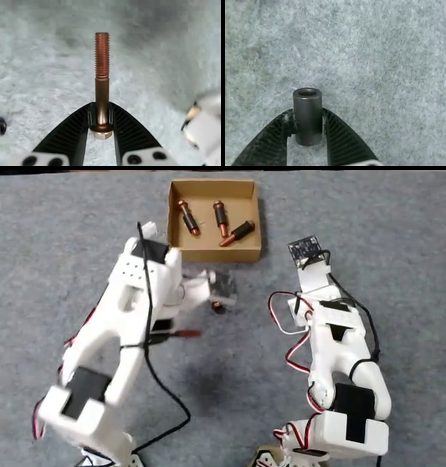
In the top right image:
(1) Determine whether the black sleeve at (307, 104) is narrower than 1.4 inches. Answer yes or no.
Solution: Yes.
